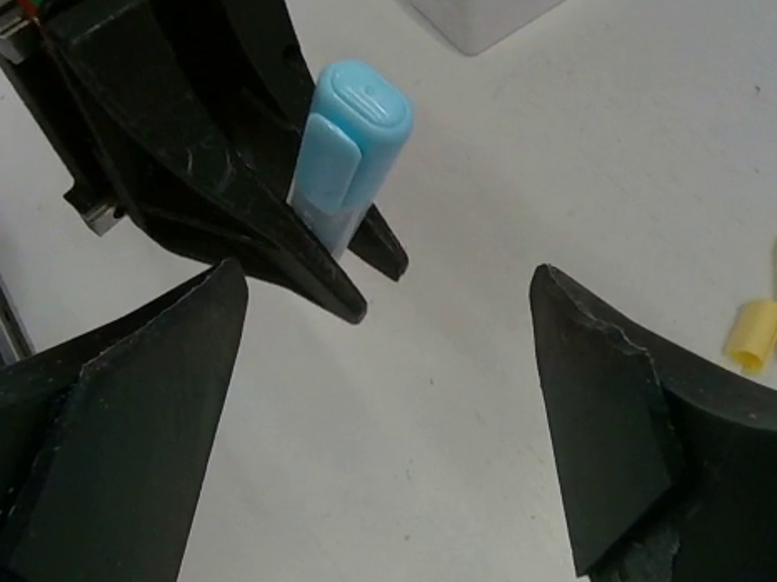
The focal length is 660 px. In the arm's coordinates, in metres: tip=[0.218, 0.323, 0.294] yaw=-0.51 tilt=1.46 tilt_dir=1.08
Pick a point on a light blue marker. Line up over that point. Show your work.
Light blue marker: pixel (359, 122)
Going straight down, the gripper lands at: (458, 486)
Offset right in the picture ≈ -0.002 m
Offset up in the picture ≈ 0.024 m
Picture right, in the arm's axes = (cos(yaw), sin(yaw)) = (cos(-0.51), sin(-0.51)) = (0.873, -0.488)
Picture up, in the arm's axes = (-sin(yaw), cos(yaw)) = (0.488, 0.873)
Move = offset right * picture right + offset up * picture up = -0.002 * (0.873, -0.488) + 0.024 * (0.488, 0.873) = (0.010, 0.022) m
Goal = tip + move = (0.218, 0.323) + (0.010, 0.022) = (0.228, 0.345) m
Distance to move = sqrt(0.010^2 + 0.022^2) = 0.024 m
Lined up before the move (within 0.02 m)? 0.024 >= 0.02, so no
